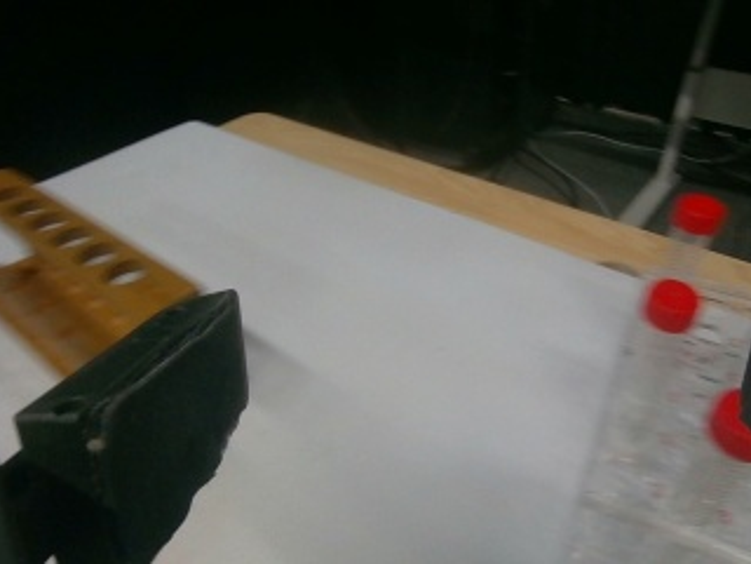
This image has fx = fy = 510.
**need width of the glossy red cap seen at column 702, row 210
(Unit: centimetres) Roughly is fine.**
2 cm

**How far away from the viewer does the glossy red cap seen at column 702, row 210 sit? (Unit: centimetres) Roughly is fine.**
24 cm

